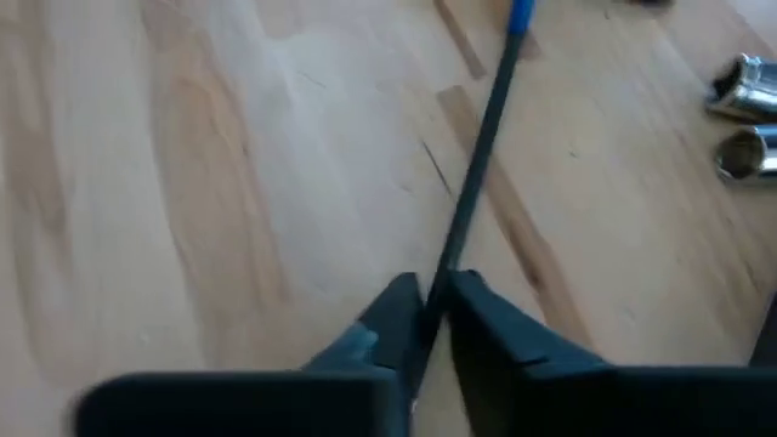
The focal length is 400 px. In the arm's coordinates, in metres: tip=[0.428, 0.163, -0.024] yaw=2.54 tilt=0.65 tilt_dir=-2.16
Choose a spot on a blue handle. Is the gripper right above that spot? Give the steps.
Blue handle: pixel (514, 29)
Going straight down, the gripper lands at: (434, 287)
Error right in the picture ≈ 0.025 m
Error up in the picture ≈ 0.074 m
Picture right, in the arm's axes = (cos(yaw), sin(yaw)) = (cos(2.54), sin(2.54)) = (-0.824, 0.566)
Picture up, in the arm's axes = (-sin(yaw), cos(yaw)) = (-0.566, -0.824)
Move = error right · picture right + error up · picture up = 0.025 · (-0.824, 0.566) + 0.074 · (-0.566, -0.824) = (-0.062, -0.047) m
New position = tip + move = (0.428, 0.163) + (-0.062, -0.047) = (0.366, 0.116) m
Length of the move = √((-0.062)² + (-0.047)²) = 0.078 m
Lined up (within 0.02 m)? 0.078 ≥ 0.02, so no
